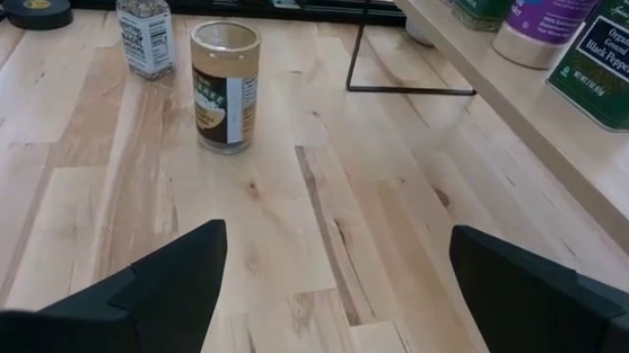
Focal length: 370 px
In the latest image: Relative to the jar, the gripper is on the right.
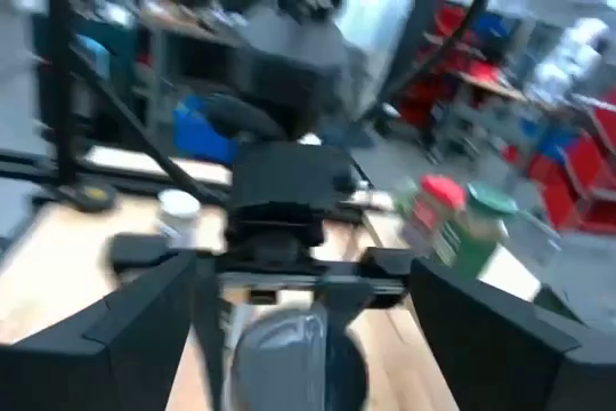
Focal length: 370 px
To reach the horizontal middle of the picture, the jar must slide left.
